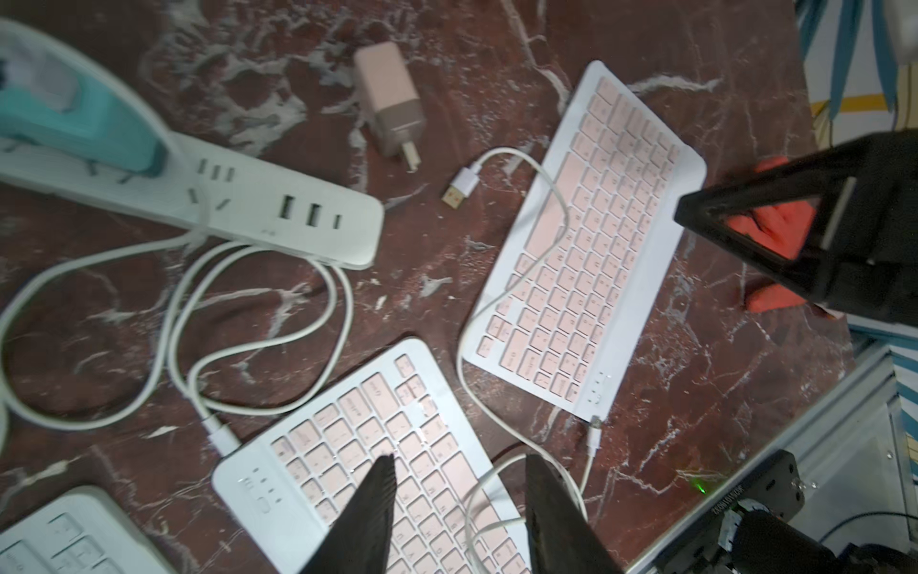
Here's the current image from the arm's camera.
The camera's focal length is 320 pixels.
Q: Would moving the gripper 0.07 metres in its pointing direction leave it still before the pink charger at (x=393, y=99)?
[A] No
[B] Yes
A: B
Q: I'm the arm. In my wrist camera, how far is the white power strip at (x=198, y=198) above or below where I'm pointing?
[A] down by 0.051 metres
[B] up by 0.051 metres
A: B
Q: In the camera on the hand, the pink charger at (x=393, y=99) is how much up or down from the gripper center line?
[A] up by 0.094 metres
[B] down by 0.094 metres
A: A
